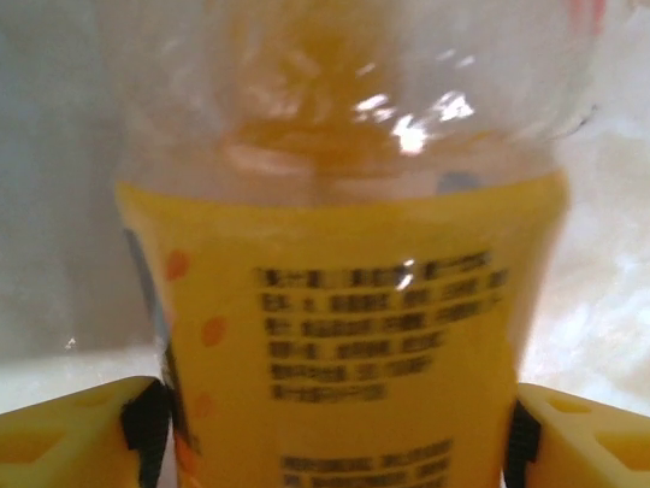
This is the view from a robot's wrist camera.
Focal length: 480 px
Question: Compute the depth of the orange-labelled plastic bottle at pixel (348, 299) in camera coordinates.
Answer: It's 51 millimeters away.

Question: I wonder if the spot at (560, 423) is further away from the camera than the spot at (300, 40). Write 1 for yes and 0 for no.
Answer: 0

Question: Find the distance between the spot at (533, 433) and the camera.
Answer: Maybe 79 millimeters.

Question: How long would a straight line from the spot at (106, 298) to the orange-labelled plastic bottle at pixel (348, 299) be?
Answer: It's about 74 millimeters.

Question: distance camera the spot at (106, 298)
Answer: Close to 105 millimeters.

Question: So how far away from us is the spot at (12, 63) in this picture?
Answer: 87 millimeters or so.

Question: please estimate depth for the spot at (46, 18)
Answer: The camera is 86 millimeters from the spot at (46, 18).

